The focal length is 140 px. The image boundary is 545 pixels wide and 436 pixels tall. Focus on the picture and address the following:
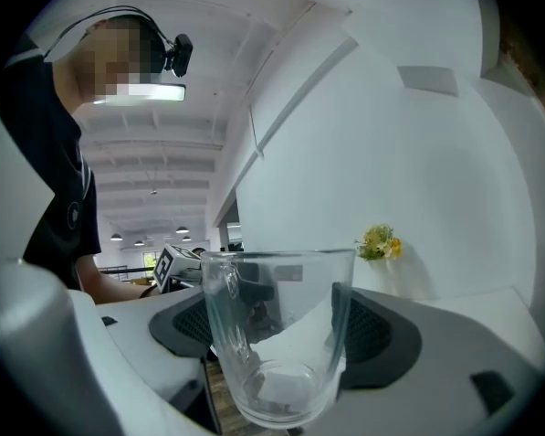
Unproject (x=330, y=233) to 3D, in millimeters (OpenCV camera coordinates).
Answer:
(335, 92, 764)

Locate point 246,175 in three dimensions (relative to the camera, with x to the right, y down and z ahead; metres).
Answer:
(-0.367, -0.590, 1.834)

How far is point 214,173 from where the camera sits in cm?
370.9

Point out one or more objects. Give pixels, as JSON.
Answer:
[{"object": "cup", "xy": [277, 338]}]

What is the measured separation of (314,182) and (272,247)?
0.759 m

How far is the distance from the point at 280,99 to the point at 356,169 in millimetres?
953

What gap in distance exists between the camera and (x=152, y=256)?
4.957m

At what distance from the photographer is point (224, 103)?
6.044ft

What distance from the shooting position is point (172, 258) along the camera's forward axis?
185 millimetres

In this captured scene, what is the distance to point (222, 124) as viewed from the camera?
238.5cm

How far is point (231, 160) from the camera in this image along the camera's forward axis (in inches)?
86.87

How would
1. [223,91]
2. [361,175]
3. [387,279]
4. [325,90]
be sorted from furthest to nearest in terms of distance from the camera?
[223,91], [325,90], [361,175], [387,279]

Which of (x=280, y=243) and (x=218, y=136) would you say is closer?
(x=280, y=243)

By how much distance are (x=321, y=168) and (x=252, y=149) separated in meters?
0.993

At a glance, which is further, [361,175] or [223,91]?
[223,91]

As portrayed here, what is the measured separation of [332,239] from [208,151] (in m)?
3.473

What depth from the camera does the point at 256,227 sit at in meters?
1.629

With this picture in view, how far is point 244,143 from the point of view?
5.518 feet
